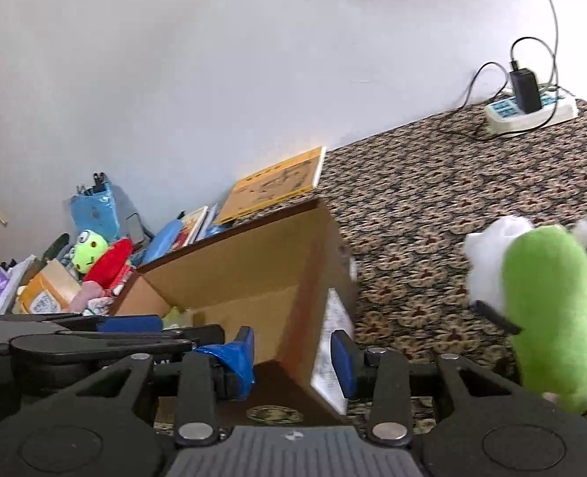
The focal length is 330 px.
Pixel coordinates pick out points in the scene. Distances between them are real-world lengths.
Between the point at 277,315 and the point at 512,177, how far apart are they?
368mm

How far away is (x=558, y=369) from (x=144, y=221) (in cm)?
112.8

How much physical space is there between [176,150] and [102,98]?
29.0cm

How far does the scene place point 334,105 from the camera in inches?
27.38

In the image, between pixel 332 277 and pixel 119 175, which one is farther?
pixel 119 175

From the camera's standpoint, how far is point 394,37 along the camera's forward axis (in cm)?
56.9

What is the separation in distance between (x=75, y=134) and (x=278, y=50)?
2.322ft

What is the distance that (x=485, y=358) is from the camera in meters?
0.23

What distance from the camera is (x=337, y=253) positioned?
33.8 cm

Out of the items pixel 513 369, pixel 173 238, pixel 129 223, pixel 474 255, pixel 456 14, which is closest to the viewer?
pixel 513 369

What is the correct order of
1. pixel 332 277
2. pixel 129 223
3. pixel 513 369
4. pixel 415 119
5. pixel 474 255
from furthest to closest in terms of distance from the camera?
1. pixel 129 223
2. pixel 415 119
3. pixel 332 277
4. pixel 474 255
5. pixel 513 369

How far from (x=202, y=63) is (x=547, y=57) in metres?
0.79

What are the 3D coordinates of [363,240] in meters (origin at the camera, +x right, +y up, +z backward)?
(0.093, -0.002, -0.432)

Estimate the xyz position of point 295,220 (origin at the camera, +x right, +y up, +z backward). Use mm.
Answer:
(2, 20, -373)

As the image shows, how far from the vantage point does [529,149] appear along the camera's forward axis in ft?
1.31

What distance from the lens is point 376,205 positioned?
19.42 inches

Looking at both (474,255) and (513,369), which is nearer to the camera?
(513,369)

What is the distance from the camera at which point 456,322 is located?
0.897 ft

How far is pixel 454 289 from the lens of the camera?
11.90 inches

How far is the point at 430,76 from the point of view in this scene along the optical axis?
23.67 inches

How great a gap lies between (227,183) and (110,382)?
2.779 ft

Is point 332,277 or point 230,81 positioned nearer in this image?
point 332,277

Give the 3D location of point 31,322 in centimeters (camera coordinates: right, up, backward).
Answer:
(-16.2, -5.0, -15.1)
